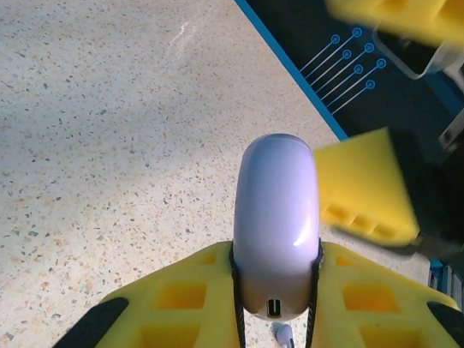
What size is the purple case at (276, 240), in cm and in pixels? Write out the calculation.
Real size ≈ 4.5 cm
Edges: (276, 134), (276, 318)
Size in pixels = 318 - 134 = 184 px
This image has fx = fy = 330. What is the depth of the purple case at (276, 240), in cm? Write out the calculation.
Distance = focal length * real size / size in pixels = 330 * 4.5 / 184 = 8.1 cm
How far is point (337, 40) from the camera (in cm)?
63.9
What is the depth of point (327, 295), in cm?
7.0
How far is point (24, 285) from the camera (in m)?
0.190
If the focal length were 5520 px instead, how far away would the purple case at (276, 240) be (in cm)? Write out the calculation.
Distance = focal length * real size / size in pixels = 5520 * 4.5 / 184 = 135.0 cm
